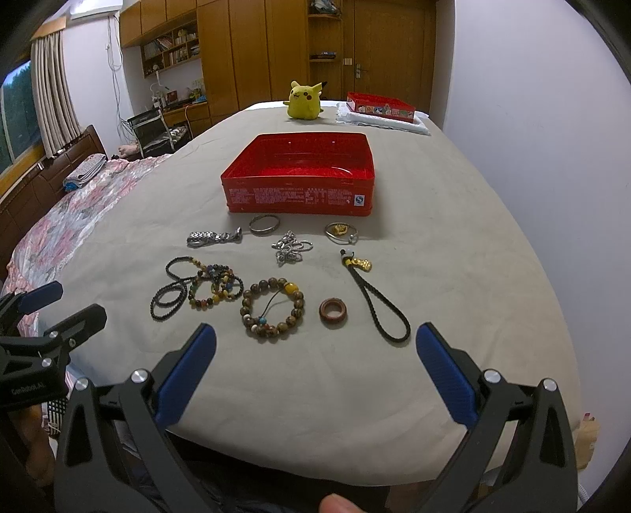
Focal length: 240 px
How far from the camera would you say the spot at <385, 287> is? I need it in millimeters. about 281 millimeters
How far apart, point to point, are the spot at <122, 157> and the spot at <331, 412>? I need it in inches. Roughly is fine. about 122 inches
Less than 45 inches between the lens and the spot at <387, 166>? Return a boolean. true
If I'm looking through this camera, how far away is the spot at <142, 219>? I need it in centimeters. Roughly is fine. about 41 centimeters
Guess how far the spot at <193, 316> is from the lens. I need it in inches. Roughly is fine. about 10 inches
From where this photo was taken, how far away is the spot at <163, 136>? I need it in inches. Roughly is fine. about 79 inches
